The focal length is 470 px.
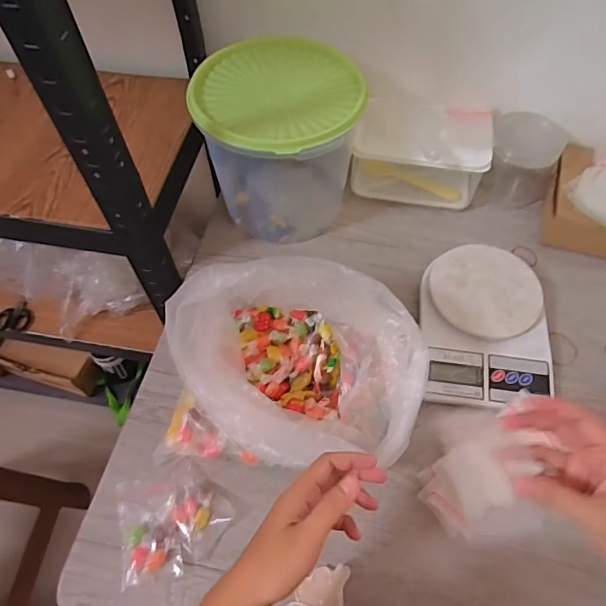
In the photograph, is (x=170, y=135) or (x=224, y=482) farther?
(x=170, y=135)

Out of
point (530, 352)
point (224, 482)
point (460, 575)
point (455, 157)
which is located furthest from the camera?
point (455, 157)

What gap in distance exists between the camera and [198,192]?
0.954 m

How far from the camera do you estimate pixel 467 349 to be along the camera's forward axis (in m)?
0.546

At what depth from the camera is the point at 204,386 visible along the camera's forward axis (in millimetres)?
429

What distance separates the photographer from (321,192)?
0.696m

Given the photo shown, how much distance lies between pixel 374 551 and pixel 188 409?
23.5 centimetres

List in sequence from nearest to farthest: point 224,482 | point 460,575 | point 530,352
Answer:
1. point 460,575
2. point 224,482
3. point 530,352

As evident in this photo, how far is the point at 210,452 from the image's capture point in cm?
48.8

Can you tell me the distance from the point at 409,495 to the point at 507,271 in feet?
0.985

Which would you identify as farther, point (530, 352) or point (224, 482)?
point (530, 352)

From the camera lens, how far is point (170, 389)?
0.549 m

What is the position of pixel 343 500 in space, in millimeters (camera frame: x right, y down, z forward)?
(27, 131, 311)

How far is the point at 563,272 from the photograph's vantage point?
2.088 ft

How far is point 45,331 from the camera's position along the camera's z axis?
0.926 m

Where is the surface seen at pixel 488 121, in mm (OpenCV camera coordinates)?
(257, -253, 651)

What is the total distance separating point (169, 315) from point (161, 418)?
157 mm

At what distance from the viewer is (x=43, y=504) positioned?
1008 mm

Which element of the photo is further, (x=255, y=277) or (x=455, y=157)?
(x=455, y=157)

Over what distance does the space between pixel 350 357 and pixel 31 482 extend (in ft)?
2.766

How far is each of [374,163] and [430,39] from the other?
177 millimetres

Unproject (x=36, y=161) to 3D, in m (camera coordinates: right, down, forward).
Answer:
(-0.366, -0.194, 0.642)

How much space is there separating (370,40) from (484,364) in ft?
1.540
